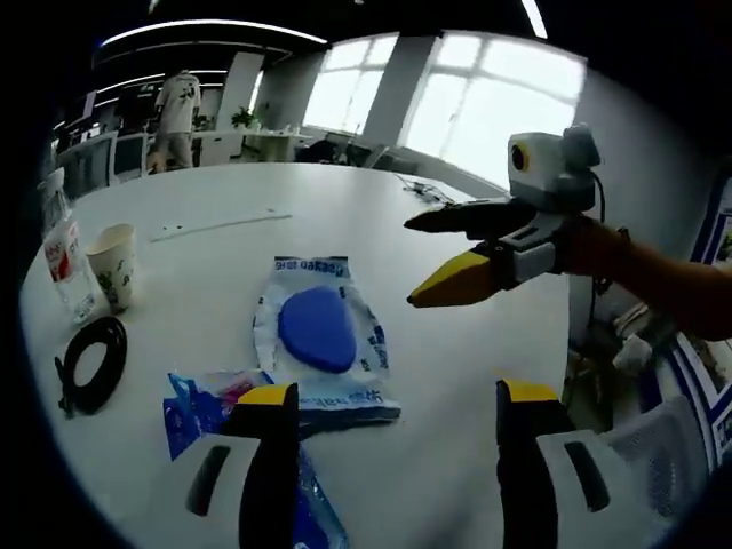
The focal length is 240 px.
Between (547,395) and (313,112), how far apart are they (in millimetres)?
4593

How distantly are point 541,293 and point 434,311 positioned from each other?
38.3 cm

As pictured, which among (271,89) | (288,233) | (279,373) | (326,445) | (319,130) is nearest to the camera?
(326,445)

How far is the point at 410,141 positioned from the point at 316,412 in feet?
9.570

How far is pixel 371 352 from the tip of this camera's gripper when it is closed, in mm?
105

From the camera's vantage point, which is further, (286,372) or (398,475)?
(286,372)

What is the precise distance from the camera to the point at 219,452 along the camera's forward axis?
4.7cm

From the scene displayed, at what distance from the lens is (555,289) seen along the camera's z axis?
0.600 m

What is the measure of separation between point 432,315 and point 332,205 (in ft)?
1.285

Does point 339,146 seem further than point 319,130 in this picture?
No

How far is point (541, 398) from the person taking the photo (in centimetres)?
7.9

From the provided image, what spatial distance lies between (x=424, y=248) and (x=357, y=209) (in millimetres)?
206

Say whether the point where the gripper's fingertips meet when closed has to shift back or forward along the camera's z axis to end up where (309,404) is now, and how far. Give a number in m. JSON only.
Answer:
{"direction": "forward", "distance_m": 0.025}

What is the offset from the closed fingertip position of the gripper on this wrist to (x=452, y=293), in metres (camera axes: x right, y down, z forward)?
(0.036, -0.045, 0.001)

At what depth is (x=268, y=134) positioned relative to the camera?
7.880 ft

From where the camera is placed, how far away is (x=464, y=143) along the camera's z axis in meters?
2.100

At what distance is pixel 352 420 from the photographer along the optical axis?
0.539 feet

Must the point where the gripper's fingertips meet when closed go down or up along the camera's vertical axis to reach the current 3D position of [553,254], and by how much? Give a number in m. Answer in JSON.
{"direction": "up", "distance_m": 0.068}

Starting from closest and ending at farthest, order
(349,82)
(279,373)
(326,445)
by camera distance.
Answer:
(326,445) < (279,373) < (349,82)

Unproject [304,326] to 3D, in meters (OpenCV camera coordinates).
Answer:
(-0.082, 0.042, 0.221)

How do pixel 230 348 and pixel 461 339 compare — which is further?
pixel 461 339

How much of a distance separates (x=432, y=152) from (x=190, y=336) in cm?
270.9

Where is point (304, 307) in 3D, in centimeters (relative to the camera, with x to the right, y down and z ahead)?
(-8.9, 2.6, 24.3)

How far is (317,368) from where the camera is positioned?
195 millimetres

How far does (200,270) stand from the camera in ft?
0.801

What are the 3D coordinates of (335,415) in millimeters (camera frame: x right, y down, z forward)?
(-39, 97, 155)

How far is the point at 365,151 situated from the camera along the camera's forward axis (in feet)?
7.887
